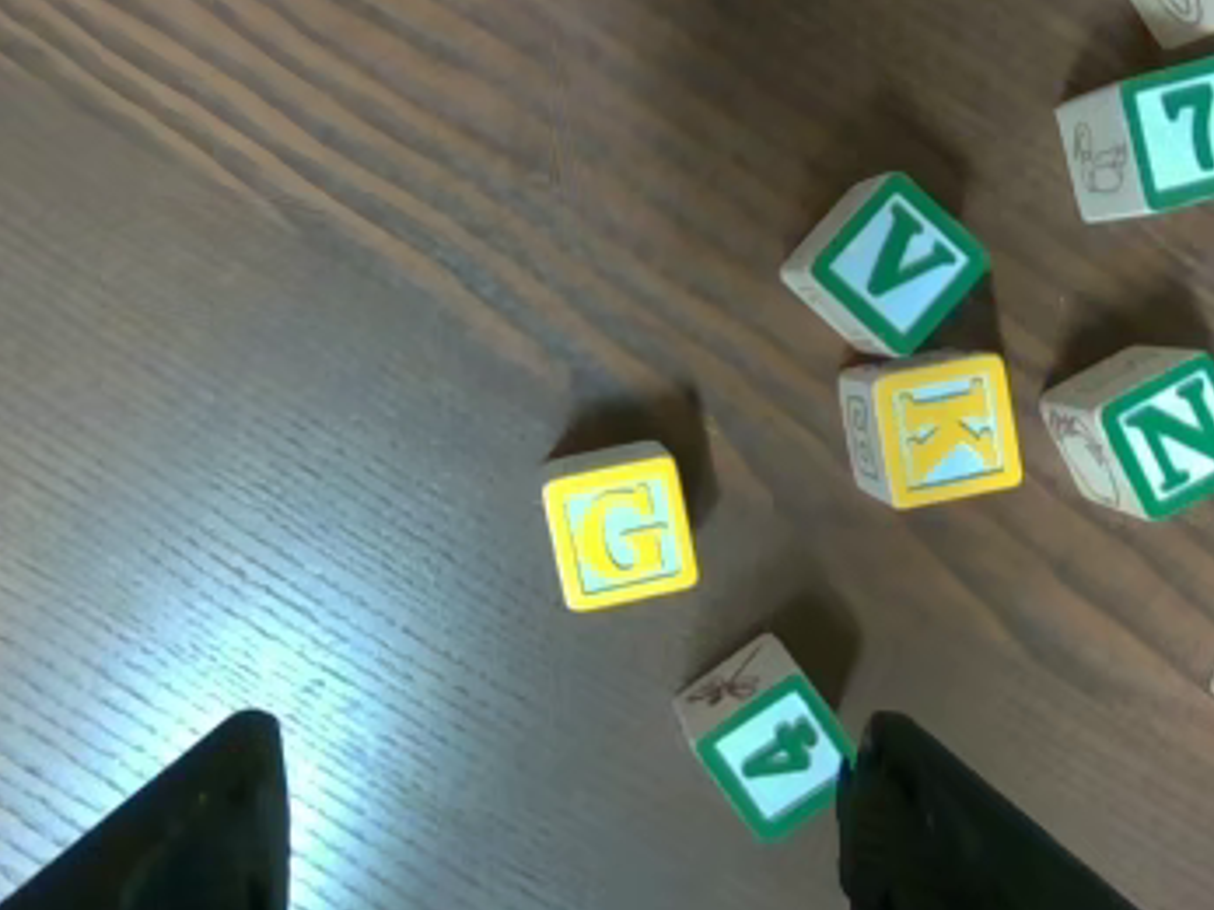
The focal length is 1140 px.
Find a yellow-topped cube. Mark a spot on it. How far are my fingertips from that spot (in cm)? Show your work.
Where the fingertips would meet: at (545, 779), depth ≈ 9.5 cm
Yellow-topped cube: at (613, 509), depth ≈ 25.1 cm
Forward = object depth - fingertip depth = 25.1 - 9.5 = 15.6 cm
Right of the fingertips ≈ 1.3 cm
Down from the fingertips ≈ -0.5 cm
Total distance = sqrt(forward^2 + right^2 + down^2) = sqrt(15.6^2 + 1.3^2 + (-0.5)^2) = 15.7 cm
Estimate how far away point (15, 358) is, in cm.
27.5
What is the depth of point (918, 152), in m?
0.278
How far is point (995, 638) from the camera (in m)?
0.286
